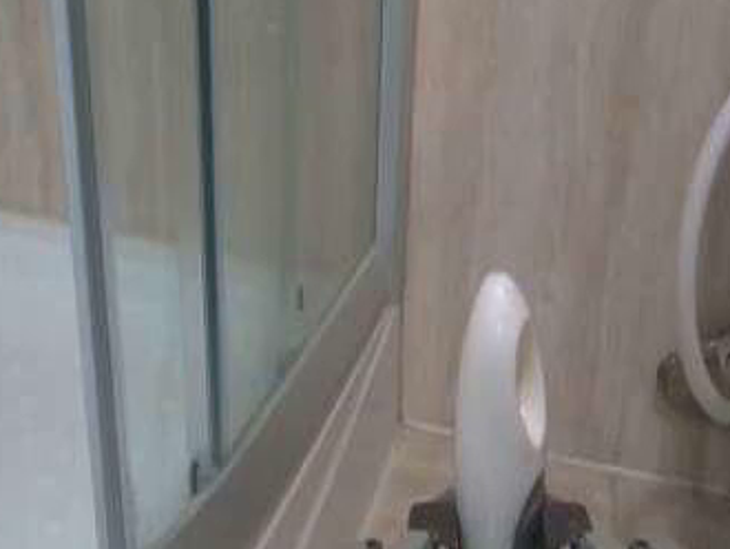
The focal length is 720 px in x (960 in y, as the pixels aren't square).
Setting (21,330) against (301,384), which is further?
(21,330)

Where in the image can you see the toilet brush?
(501, 406)

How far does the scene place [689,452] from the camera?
0.723 meters

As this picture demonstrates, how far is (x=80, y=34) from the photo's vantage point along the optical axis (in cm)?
34.9

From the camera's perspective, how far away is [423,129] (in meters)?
0.722

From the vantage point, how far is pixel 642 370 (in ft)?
2.428

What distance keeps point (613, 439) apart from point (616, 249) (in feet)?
0.539

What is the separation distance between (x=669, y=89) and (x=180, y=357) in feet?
1.655

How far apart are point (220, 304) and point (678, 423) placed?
1.632ft

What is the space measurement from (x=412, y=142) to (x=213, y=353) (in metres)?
0.317

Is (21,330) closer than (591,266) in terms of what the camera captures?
No

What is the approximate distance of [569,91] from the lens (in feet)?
2.237

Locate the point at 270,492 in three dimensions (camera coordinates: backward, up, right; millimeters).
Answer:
(-560, -126, -72)

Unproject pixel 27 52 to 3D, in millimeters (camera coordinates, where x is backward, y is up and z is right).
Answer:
(-889, 192, -387)

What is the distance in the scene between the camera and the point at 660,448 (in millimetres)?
742

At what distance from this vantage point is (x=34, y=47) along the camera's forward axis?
88.8cm

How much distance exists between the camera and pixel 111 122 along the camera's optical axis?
38.0cm

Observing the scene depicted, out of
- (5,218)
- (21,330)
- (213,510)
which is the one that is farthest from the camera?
(5,218)
